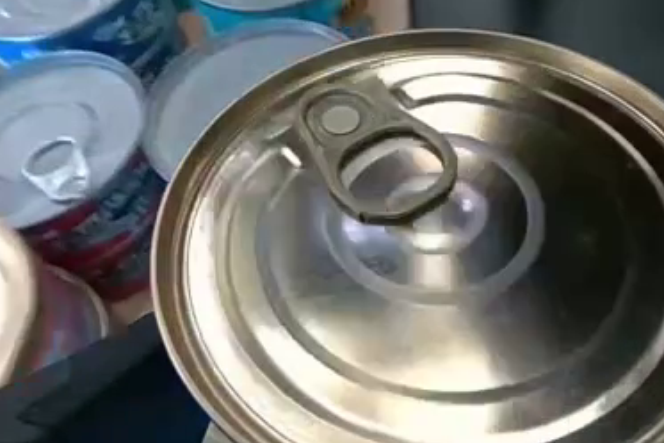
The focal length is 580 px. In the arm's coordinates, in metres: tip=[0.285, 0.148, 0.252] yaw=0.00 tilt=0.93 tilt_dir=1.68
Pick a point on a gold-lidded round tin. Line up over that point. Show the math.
Gold-lidded round tin: pixel (458, 317)
Going straight down, the gripper lands at: (442, 310)
Offset right in the picture ~ 0.004 m
Offset up in the picture ~ -0.012 m
Picture right, in the arm's axes = (cos(yaw), sin(yaw)) = (cos(0.00), sin(0.00)) = (1.000, 0.000)
Picture up, in the arm's axes = (-sin(yaw), cos(yaw)) = (0.000, 1.000)
Move = offset right * picture right + offset up * picture up = 0.004 * (1.000, 0.000) + (-0.012) * (0.000, 1.000) = (0.004, -0.012) m
Goal = tip + move = (0.285, 0.148) + (0.004, -0.012) = (0.289, 0.136) m
Distance to move = sqrt(0.004**2 + (-0.012)**2) = 0.013 m
Lined up to begin with (within 0.02 m)? 0.013 < 0.02, so yes
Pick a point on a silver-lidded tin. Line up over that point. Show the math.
Silver-lidded tin: pixel (219, 70)
Going straight down, the gripper lands at: (442, 310)
Offset right in the picture ~ -0.079 m
Offset up in the picture ~ 0.117 m
Picture right, in the arm's axes = (cos(yaw), sin(yaw)) = (cos(0.00), sin(0.00)) = (1.000, 0.000)
Picture up, in the arm's axes = (-sin(yaw), cos(yaw)) = (0.000, 1.000)
Move = offset right * picture right + offset up * picture up = -0.079 * (1.000, 0.000) + 0.117 * (0.000, 1.000) = (-0.079, 0.117) m
Goal = tip + move = (0.285, 0.148) + (-0.079, 0.117) = (0.206, 0.265) m
Distance to move = sqrt((-0.079)**2 + 0.117**2) = 0.141 m
Lined up to begin with (within 0.02 m)? 0.141 >= 0.02, so no
